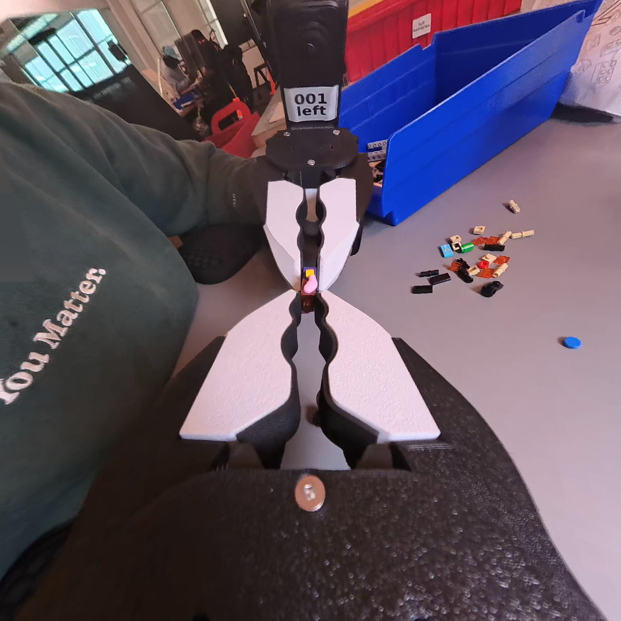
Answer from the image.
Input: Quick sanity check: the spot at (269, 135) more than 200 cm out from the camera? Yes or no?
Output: no
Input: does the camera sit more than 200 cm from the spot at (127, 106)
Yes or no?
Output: no
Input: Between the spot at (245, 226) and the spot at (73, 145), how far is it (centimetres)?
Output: 21 cm
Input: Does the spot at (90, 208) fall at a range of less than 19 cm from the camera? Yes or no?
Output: no
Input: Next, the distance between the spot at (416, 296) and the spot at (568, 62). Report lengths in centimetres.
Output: 33 cm
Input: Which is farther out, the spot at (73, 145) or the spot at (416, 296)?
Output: the spot at (73, 145)
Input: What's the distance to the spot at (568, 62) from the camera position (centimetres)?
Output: 29 cm
